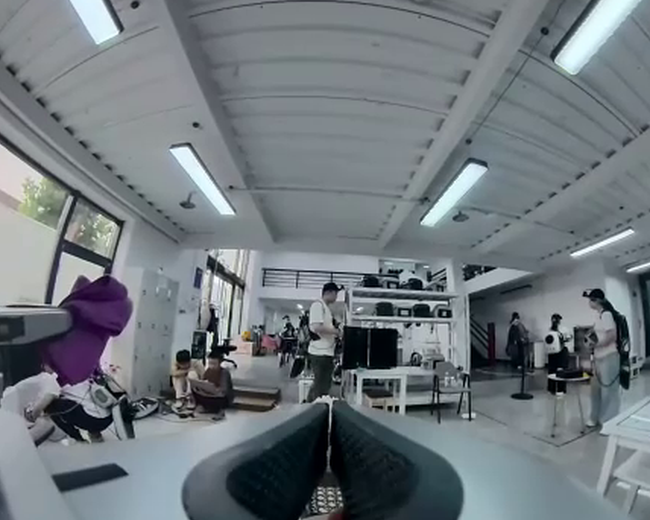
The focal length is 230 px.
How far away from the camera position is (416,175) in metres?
2.388

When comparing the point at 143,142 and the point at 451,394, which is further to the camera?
the point at 451,394

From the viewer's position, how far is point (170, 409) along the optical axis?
7.500 ft

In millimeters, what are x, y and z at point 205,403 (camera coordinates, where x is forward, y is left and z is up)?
(2357, 1521, -1743)

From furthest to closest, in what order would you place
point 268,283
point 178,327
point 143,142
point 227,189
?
point 268,283
point 178,327
point 227,189
point 143,142

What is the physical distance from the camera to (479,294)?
15.082ft

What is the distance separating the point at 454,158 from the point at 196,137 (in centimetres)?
259.0

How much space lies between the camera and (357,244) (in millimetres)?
4188

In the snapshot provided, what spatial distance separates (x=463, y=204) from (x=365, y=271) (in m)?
2.361

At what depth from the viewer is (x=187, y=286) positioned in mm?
4432

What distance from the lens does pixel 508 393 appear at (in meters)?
3.243

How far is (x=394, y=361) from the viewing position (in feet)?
7.982

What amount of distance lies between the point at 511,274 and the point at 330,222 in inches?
163.47

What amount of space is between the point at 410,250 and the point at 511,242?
186.5 centimetres

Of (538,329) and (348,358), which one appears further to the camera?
(538,329)

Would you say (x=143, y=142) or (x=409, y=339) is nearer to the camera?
(x=143, y=142)

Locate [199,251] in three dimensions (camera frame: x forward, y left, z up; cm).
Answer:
(474.5, 273.8, 23.1)

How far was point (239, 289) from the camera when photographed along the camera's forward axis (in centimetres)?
457.2

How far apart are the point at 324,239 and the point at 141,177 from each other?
2.991m

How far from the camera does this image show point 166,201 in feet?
10.333

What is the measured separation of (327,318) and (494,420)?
105.71 inches

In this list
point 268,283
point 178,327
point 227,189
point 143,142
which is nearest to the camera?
point 143,142

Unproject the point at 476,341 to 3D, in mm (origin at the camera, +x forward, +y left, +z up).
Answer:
(4229, -3317, -1710)
